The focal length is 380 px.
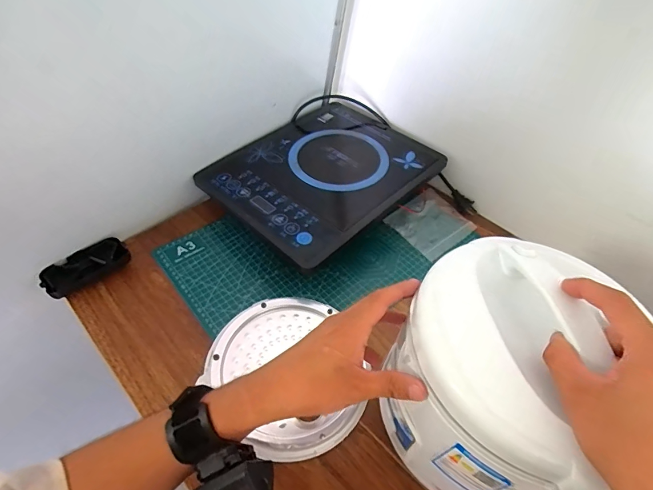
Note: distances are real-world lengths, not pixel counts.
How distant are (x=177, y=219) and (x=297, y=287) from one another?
0.26 metres

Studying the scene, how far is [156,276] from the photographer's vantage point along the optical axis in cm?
56.1

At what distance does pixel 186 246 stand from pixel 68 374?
33.4 cm

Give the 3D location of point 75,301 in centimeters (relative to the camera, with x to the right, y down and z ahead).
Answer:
(-35.1, 7.8, 53.0)

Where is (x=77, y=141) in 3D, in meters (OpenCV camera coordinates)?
(-0.288, -0.119, 0.439)

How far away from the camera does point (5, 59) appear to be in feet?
0.88

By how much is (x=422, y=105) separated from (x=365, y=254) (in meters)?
0.30

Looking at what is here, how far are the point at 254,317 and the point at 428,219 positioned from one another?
35.6 centimetres

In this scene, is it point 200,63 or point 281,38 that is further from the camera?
point 281,38

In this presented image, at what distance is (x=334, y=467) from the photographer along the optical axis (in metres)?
0.41

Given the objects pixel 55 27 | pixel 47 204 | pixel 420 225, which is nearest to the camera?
pixel 55 27

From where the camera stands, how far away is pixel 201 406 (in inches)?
11.21

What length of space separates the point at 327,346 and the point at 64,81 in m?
0.35

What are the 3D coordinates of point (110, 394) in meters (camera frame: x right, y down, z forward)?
(-0.424, 0.293, 0.746)

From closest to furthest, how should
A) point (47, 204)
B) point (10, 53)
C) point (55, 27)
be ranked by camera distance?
1. point (10, 53)
2. point (55, 27)
3. point (47, 204)

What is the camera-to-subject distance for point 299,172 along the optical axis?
620 millimetres

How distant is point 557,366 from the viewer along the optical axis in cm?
25.2

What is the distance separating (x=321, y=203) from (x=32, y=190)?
360 mm

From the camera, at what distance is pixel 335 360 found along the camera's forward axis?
28.9cm

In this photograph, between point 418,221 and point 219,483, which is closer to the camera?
point 219,483

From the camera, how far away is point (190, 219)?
2.153 feet

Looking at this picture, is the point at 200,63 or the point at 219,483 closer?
the point at 219,483

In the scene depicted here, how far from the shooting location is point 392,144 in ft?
2.28
